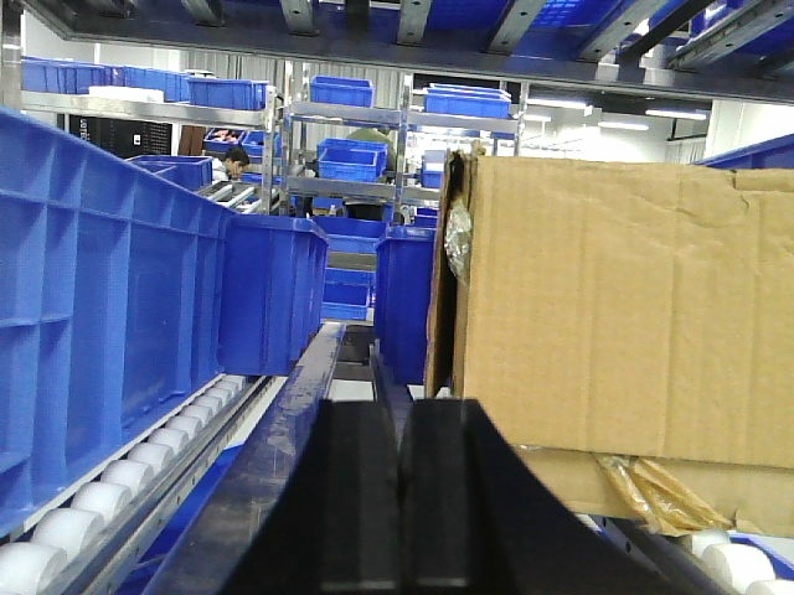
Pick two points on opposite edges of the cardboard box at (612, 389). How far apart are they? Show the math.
True size ≈ 19.8 cm
Opposite edges: (607, 514), (622, 163)
Size in the image = √((622 − 607)² + (514 − 163)²) = 351 px
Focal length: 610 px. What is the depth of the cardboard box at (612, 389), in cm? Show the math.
Distance from the camera = focal length × true size / size in the image = 610 × 19.8 / 351 = 34.4 cm
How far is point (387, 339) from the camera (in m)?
0.68
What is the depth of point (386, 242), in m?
0.71
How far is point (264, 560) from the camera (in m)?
0.07
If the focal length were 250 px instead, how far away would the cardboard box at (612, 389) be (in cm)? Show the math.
Distance from the camera = focal length × true size / size in the image = 250 × 19.8 / 351 = 14.1 cm
